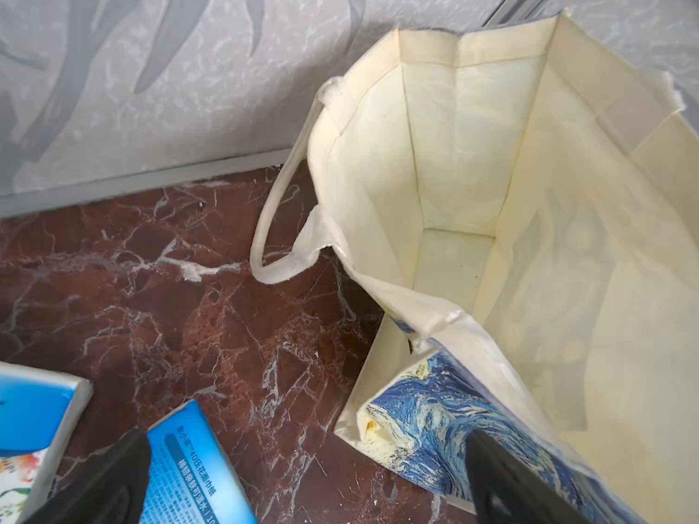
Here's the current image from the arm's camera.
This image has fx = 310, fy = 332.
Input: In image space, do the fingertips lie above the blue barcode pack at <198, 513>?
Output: Yes.
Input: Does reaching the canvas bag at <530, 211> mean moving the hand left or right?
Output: Right, no doubt.
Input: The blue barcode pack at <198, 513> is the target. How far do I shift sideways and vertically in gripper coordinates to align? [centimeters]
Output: You'd move 7.7 cm left and 14.9 cm down.
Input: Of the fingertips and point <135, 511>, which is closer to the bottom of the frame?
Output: Point <135, 511> is nearer the bottom of the frame than the fingertips.
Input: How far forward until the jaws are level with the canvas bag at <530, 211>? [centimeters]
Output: 27.7 cm from the fingertips.
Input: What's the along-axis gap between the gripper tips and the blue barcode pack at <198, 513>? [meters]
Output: Around 0.059 m forward.
